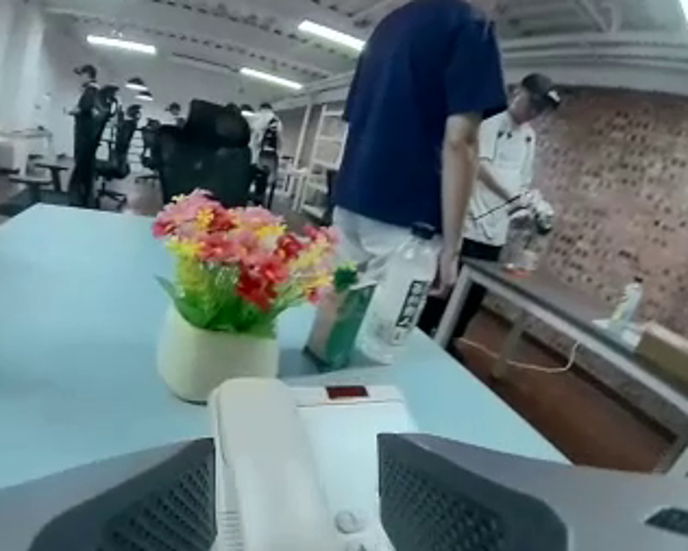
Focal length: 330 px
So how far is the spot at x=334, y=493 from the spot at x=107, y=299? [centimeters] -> 38.7
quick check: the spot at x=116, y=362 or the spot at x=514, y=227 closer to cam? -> spot at x=116, y=362
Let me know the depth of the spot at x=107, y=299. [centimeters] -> 37.9
